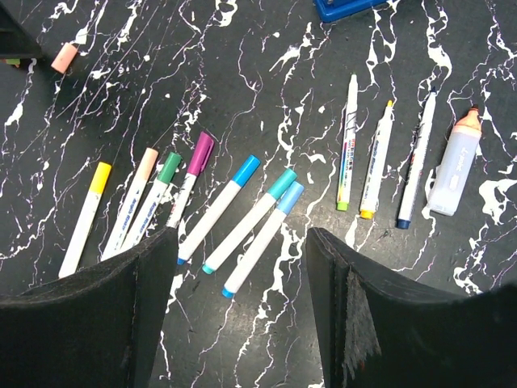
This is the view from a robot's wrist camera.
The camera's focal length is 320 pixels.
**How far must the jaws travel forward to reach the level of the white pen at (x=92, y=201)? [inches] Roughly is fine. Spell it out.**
Four inches

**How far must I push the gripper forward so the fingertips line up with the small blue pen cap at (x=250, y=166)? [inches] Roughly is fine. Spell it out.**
Five inches

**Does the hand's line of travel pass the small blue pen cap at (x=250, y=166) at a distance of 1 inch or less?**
No

